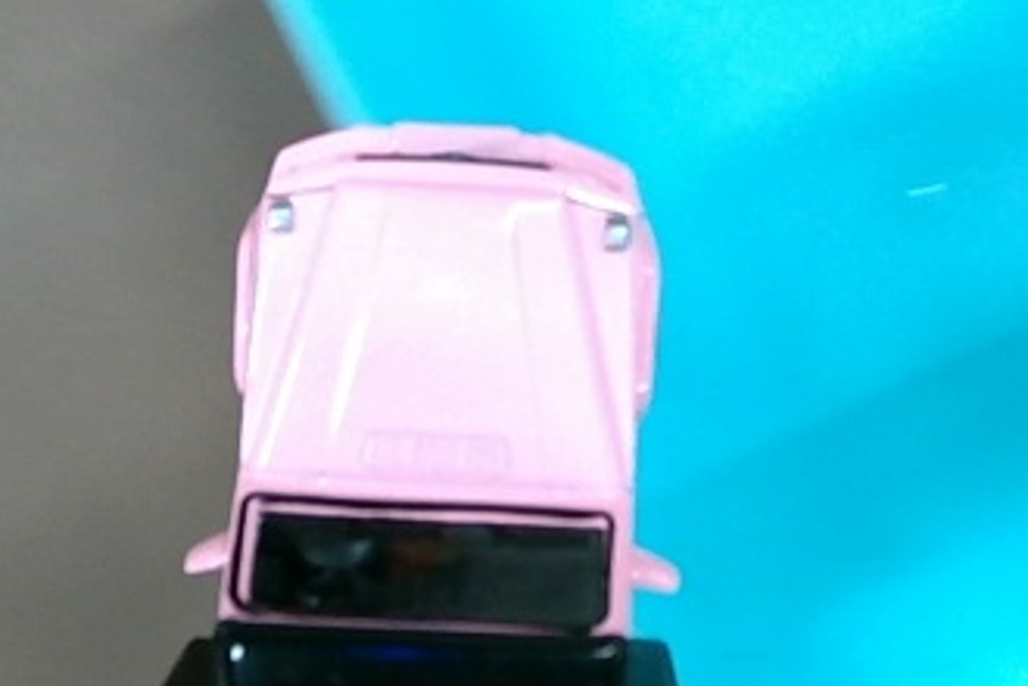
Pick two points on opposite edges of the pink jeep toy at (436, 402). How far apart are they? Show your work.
Physical span ≈ 5.8 cm
Endpoints: (429, 626), (445, 127)
Span in the image = √((445 − 429)² + (626 − 127)²) = 499 px
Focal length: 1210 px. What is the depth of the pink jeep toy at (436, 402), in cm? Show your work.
Depth = focal length × physical span / span in the image = 1210 × 5.8 / 499 = 14.1 cm
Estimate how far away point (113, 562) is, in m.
0.320
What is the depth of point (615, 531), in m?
0.136
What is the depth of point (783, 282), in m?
0.310
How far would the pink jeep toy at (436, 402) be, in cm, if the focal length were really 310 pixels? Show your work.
Depth = focal length × physical span / span in the image = 310 × 5.8 / 499 = 3.6 cm
